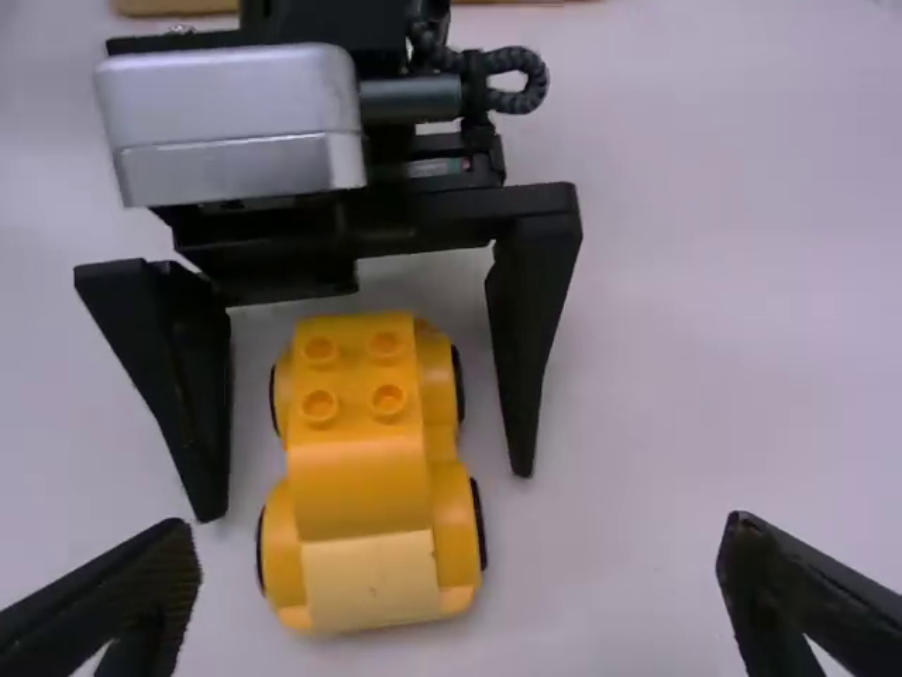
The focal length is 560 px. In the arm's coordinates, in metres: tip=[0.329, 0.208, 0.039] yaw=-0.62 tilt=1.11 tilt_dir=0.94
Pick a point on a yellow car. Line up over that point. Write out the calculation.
Yellow car: pixel (360, 481)
Going straight down, the gripper lands at: (455, 617)
Offset right in the image ≈ -0.023 m
Offset up in the image ≈ 0.023 m
Image right, in the arm's axes = (cos(yaw), sin(yaw)) = (cos(-0.62), sin(-0.62)) = (0.814, -0.581)
Image up, in the arm's axes = (-sin(yaw), cos(yaw)) = (0.581, 0.814)
Move = offset right × image right + offset up × image up = -0.023 × (0.814, -0.581) + 0.023 × (0.581, 0.814) = (-0.005, 0.032) m
Goal = tip + move = (0.329, 0.208) + (-0.005, 0.032) = (0.324, 0.240) m
Distance to move = √((-0.005)² + 0.032²) = 0.032 m
Lined up before moving (within 0.02 m)? 0.032 ≥ 0.02, so no
